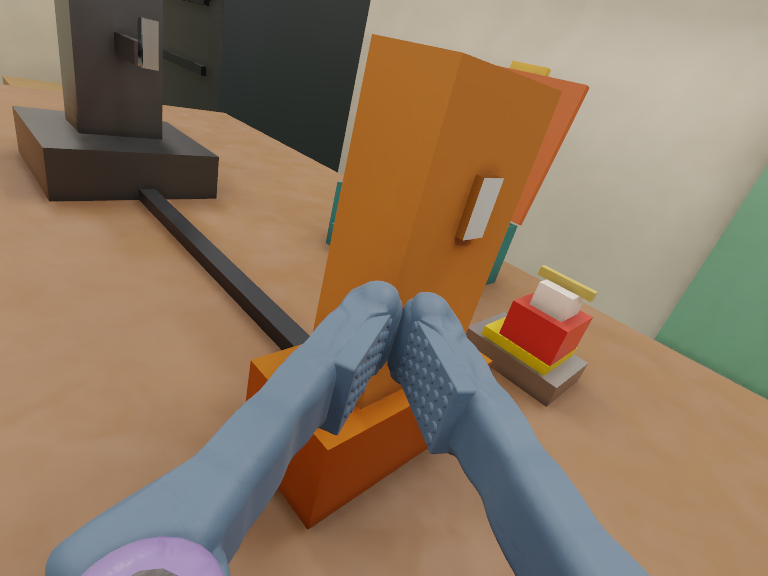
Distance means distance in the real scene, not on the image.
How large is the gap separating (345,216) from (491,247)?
0.070 metres

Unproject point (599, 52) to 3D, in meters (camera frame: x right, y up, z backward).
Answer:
(0.965, 1.055, -1.885)

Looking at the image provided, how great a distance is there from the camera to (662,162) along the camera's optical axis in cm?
178.7

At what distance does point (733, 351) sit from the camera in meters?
1.627

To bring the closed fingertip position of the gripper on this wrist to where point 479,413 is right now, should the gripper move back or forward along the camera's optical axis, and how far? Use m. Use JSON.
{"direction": "back", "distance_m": 0.040}

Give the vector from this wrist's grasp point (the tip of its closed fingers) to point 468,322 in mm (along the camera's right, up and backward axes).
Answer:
(40, -6, -83)

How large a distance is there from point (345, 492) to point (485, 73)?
17.8cm

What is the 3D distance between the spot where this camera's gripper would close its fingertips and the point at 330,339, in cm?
3.6

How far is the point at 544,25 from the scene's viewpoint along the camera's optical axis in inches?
79.87

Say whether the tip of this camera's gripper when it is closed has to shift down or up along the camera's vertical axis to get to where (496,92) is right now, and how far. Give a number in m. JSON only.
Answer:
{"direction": "up", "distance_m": 0.077}

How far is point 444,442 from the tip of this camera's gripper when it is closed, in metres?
0.043

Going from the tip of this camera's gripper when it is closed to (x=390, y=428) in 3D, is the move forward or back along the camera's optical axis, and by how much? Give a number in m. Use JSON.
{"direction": "forward", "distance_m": 0.055}

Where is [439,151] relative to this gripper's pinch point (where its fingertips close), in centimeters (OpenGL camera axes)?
(1.4, 5.5, 0.0)

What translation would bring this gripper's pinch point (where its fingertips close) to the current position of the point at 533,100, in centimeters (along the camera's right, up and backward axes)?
(5.3, 8.2, -2.3)

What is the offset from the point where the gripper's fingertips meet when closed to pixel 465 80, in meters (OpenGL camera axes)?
(0.021, 0.074, 0.008)

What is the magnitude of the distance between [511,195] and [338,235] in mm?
77

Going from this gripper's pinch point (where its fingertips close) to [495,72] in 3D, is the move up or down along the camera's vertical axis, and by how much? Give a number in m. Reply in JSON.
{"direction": "up", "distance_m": 0.081}

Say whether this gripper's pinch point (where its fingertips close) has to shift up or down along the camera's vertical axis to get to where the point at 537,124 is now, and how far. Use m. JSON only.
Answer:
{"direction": "up", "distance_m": 0.077}

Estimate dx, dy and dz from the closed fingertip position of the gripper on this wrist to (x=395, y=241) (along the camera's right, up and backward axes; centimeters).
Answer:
(0.1, 2.8, -1.7)

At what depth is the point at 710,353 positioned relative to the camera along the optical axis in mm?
1680
